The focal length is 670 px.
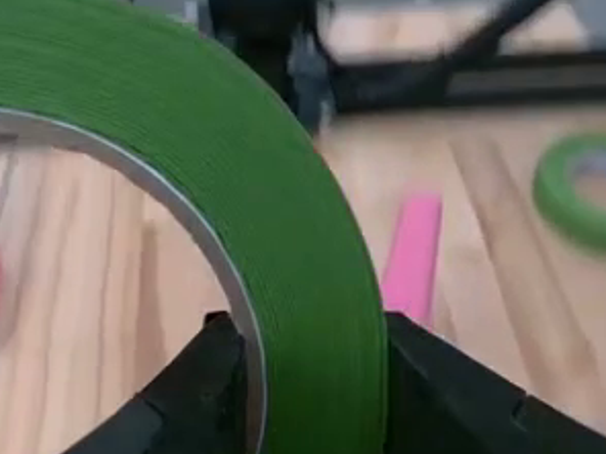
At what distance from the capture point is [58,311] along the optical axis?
1.609ft

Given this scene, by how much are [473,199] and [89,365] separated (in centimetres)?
34.3

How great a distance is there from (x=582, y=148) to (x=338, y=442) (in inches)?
22.07

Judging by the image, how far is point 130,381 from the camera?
0.454m

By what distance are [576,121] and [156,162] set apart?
0.631 metres

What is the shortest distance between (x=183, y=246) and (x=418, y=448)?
466mm

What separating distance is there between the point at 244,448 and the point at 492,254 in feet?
1.548

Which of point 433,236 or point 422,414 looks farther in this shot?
point 433,236

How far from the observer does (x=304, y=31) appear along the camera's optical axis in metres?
0.579

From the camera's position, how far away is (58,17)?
9.1 cm

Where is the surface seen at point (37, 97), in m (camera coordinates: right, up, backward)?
(-0.038, 0.018, -0.091)

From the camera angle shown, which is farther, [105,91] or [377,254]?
[377,254]

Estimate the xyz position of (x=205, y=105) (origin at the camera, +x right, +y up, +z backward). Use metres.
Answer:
(-0.014, 0.017, -0.093)

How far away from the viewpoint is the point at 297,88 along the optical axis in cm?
62.0

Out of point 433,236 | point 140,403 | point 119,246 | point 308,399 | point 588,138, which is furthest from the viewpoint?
point 588,138

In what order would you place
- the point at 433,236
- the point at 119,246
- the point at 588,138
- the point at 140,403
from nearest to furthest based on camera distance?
the point at 140,403, the point at 433,236, the point at 119,246, the point at 588,138

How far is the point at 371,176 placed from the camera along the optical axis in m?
0.594

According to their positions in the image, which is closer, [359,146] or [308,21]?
[308,21]

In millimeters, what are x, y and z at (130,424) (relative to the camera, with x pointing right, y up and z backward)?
(-18, -20, -67)

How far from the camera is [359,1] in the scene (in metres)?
2.426

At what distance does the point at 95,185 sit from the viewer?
1.901 feet

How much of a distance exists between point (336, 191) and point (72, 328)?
1.415 ft

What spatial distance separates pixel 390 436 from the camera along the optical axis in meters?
0.096
